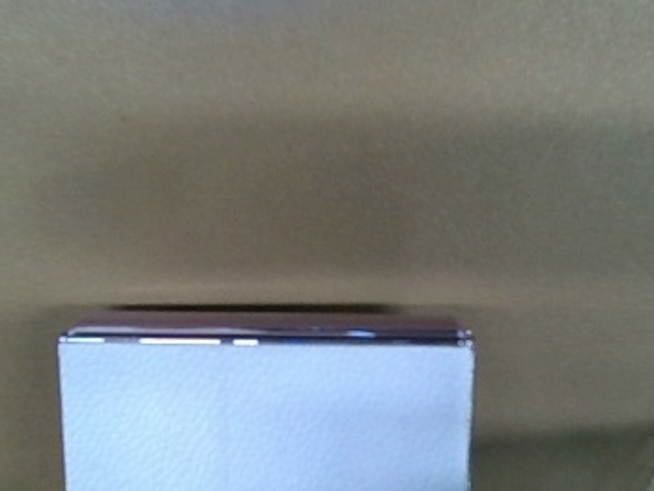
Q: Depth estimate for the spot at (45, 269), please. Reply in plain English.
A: The spot at (45, 269) sits about 5.7 in away.
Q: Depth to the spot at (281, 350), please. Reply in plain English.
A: Approximately 5.0 in.
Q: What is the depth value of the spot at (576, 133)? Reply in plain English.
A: Maybe 5.9 in.
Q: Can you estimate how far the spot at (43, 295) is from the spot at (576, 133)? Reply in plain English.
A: My estimate is 4.5 in.
